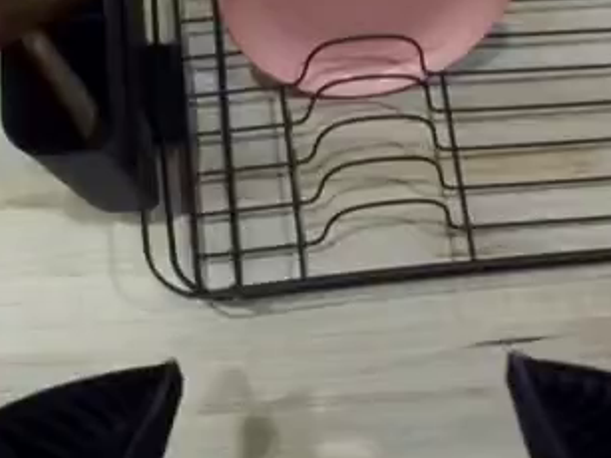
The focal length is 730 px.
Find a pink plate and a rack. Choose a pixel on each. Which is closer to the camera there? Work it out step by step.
Pink plate: pixel (331, 18), depth ≈ 45.1 cm
Rack: pixel (592, 148), depth ≈ 50.5 cm
Compare the depths: 45.1 < 50.5
Closer: pink plate
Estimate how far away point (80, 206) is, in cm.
46.8
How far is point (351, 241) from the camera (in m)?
0.477
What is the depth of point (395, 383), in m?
0.461
